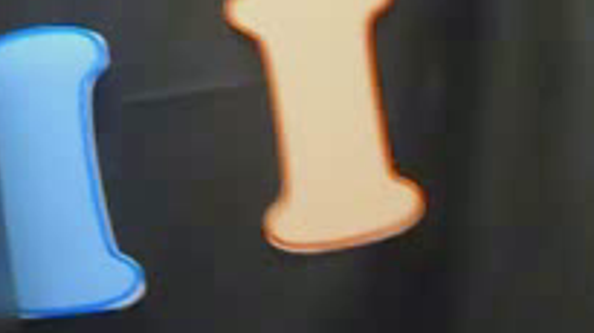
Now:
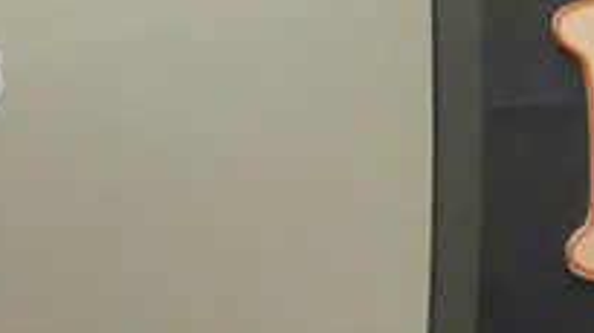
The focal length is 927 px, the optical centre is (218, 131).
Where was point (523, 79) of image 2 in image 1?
[198, 66]
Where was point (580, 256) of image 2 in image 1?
[280, 230]
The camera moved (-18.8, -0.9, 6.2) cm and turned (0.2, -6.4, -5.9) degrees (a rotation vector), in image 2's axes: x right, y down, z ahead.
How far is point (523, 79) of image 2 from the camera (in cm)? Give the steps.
In image 1: (198, 66)
Lens distortion: too large to triangulate
Depth ≈ 79.2 cm
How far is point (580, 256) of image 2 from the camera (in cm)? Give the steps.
In image 1: (280, 230)
Lens distortion: too large to triangulate
Depth ≈ 78.8 cm
